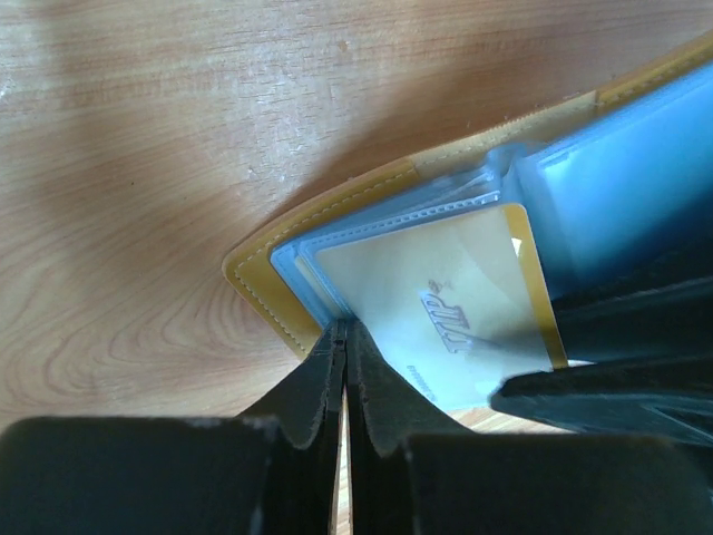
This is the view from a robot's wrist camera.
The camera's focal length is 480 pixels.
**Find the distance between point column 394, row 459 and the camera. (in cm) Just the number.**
3.9

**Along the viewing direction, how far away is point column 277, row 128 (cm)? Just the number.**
11.8

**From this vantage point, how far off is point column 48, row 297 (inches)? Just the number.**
4.4

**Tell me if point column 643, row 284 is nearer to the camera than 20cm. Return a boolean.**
true

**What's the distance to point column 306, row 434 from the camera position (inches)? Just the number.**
2.6

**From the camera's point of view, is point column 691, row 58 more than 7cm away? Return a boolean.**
true

